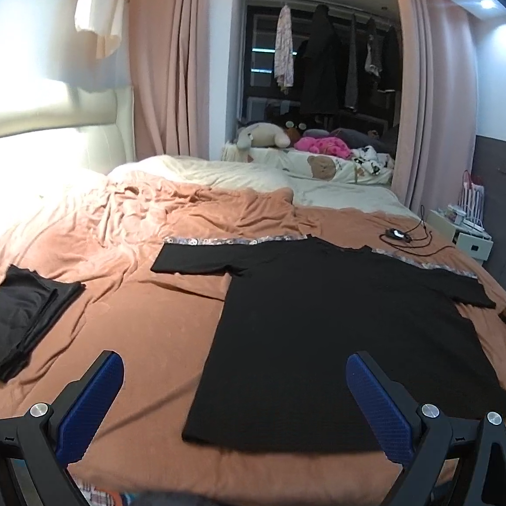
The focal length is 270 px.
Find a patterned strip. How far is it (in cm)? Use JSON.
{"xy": [277, 237], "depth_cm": 75.1}
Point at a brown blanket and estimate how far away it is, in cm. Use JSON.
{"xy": [100, 237], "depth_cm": 70.6}
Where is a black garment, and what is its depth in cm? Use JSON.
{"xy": [309, 302], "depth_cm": 51.2}
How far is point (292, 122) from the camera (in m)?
1.97
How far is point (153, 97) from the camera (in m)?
1.40
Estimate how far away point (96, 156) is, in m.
1.20
